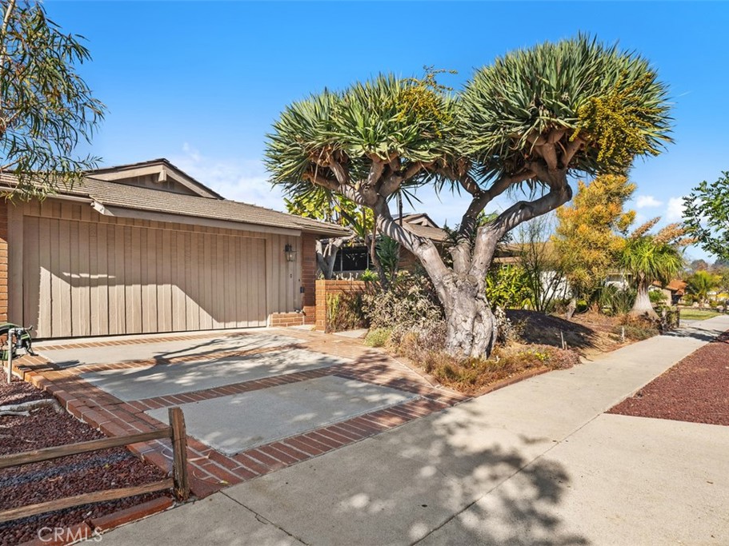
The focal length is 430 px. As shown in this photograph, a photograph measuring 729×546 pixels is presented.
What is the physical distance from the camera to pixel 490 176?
848 cm

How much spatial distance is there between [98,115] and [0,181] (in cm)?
380

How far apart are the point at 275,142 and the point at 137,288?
4571 millimetres

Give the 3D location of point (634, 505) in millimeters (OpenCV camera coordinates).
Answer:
(1904, 1638, 2954)

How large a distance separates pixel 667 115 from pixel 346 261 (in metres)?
15.3

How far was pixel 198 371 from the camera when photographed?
6550 mm

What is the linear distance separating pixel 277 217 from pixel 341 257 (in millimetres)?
8348

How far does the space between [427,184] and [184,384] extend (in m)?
6.37

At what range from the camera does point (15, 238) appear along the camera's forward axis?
8.00 meters

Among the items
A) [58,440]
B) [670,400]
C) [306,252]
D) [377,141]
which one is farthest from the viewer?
[306,252]

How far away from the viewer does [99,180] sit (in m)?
10.4

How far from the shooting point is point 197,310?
1063 cm

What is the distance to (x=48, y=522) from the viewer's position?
2.65 m

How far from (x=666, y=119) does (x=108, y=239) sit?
35.1 feet

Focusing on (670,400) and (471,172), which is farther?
(471,172)

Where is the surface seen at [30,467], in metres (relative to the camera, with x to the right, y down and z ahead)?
(-2.60, 1.51, 3.41)

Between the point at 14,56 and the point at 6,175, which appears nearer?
the point at 14,56

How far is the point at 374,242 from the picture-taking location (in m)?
10.2

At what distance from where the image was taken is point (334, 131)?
7447mm

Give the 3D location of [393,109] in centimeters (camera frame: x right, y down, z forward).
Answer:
(50, -280, 732)

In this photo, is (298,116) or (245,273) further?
(245,273)

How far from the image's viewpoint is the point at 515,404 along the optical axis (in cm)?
537

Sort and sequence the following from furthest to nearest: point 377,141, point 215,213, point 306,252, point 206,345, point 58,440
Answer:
1. point 306,252
2. point 215,213
3. point 206,345
4. point 377,141
5. point 58,440
